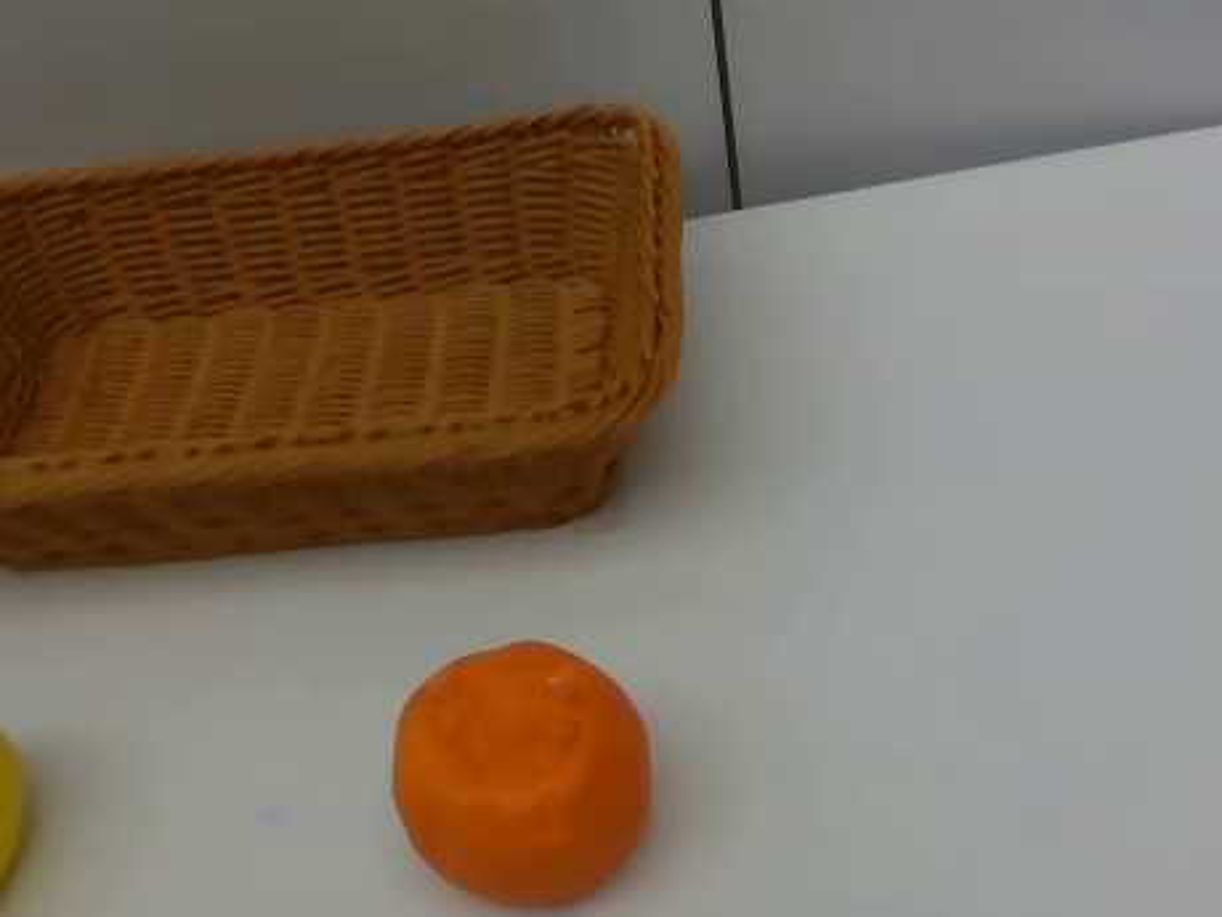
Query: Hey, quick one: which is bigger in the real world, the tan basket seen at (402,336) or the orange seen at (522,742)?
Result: tan basket
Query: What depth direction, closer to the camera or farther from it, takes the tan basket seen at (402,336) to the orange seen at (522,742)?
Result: closer
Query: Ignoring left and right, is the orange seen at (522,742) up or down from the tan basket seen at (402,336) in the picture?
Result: down
